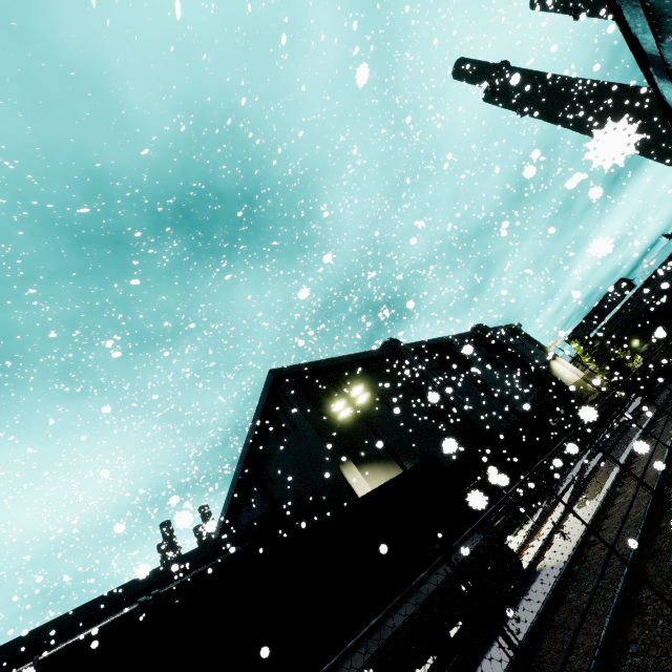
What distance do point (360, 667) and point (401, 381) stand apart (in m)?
22.2

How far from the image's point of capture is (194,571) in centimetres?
2033

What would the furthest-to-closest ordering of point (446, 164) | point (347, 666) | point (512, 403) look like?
point (512, 403), point (446, 164), point (347, 666)

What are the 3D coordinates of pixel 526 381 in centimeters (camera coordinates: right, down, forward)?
(2111, 506, 3722)

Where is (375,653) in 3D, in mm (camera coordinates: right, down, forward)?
(760, 6133, 6488)

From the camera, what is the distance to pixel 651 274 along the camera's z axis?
40156 millimetres

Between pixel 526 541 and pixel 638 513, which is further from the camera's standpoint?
pixel 526 541

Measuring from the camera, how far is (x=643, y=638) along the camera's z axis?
4023 millimetres

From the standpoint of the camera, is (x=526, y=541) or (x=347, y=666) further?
(x=526, y=541)

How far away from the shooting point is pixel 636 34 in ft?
8.17

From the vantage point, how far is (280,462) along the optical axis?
24.9 meters

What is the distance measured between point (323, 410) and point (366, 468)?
15.6ft

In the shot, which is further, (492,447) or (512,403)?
(512,403)

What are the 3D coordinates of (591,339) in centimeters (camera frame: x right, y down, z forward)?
(3251, 47, 4272)

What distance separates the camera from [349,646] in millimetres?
2250

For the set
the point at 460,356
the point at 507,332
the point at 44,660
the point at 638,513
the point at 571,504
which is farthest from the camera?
the point at 507,332

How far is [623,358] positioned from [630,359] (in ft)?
17.0

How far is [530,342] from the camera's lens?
47594 mm

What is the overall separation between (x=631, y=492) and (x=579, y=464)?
52.9 ft

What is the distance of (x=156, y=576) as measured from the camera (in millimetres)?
19812

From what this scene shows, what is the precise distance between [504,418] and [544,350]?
2236cm

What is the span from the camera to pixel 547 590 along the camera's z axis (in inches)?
317

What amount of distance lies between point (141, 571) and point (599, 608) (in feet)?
22.4
